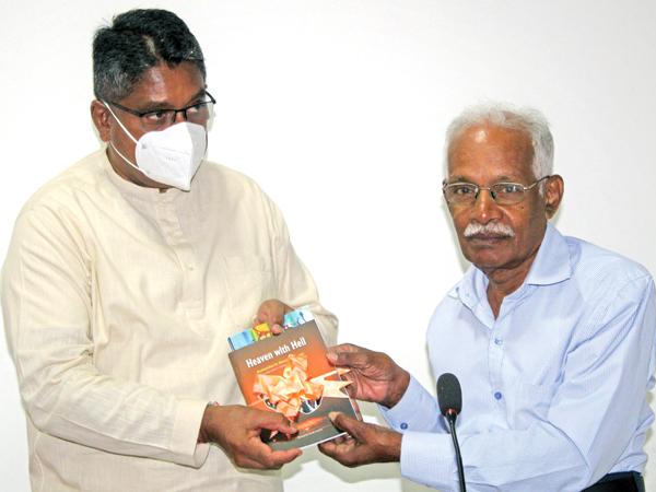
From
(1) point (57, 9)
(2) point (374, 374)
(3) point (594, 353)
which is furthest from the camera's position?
(1) point (57, 9)

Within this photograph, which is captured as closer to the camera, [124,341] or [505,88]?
[124,341]

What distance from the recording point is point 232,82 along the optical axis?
3.85 m

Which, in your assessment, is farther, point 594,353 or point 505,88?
point 505,88

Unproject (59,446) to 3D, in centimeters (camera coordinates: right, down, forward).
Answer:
(-78, 59, 273)

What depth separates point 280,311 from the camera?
2817mm

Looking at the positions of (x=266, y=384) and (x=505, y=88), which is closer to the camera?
(x=266, y=384)

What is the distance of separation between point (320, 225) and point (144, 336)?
142cm

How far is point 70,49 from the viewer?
12.3ft

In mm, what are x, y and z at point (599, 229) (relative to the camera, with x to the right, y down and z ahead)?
(1188, -74, 4082)

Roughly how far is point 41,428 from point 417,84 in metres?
2.12

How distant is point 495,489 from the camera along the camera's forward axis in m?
2.53

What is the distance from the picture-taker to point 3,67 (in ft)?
12.2

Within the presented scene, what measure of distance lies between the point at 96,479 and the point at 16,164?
156 centimetres

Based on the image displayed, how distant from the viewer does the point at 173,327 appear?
2656 millimetres

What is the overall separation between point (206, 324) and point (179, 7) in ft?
5.35

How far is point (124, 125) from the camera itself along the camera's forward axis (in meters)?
2.71

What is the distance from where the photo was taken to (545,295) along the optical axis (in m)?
2.65

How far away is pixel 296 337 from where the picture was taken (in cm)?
274

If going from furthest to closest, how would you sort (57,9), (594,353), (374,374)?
(57,9), (374,374), (594,353)

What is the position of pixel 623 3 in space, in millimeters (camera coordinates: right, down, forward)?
(1280, -1048, 4042)

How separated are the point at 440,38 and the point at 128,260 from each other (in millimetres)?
1886

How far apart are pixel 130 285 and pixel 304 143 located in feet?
4.70
